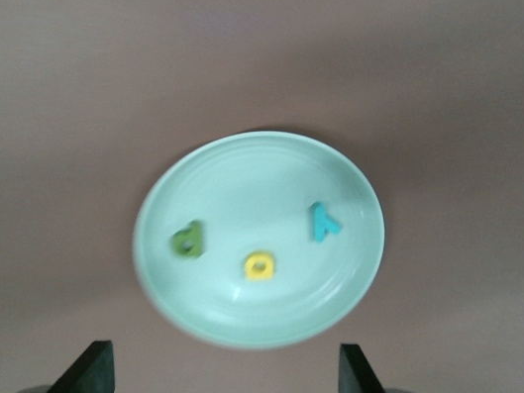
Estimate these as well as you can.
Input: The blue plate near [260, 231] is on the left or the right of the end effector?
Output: Compared with the jaws, the blue plate near [260, 231] is off to the right.
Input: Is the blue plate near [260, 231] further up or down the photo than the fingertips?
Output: The blue plate near [260, 231] is further up in the photo.
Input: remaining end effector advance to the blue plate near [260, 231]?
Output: In the gripper's forward direction, the gap from the tips to the blue plate near [260, 231] measures 17 centimeters.
